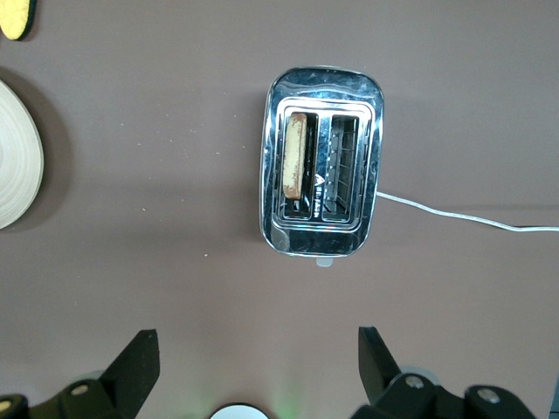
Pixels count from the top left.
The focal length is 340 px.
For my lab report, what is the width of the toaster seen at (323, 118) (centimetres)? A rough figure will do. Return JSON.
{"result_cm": 15}
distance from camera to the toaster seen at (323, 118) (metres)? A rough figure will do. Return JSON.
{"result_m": 0.42}
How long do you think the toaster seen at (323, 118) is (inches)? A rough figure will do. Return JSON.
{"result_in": 10}
